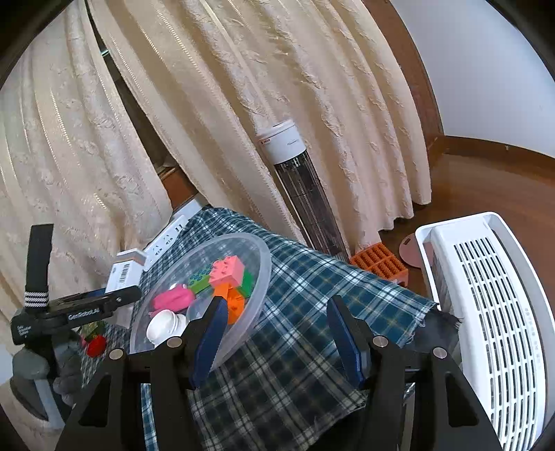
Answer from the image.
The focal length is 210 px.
What distance separates the surface at (375,89) from the surface at (187,134), in m?
~0.835 m

What distance separates the surface at (390,262) from the surface at (394,98), in m?
~0.843 m

What distance separates the surface at (235,320) from the surface at (217,293), in m?
~0.033 m

The surface at (394,98) nearer to the lens than the surface at (217,293)?
No

The surface at (235,320) — depth, in m?
~0.203 m

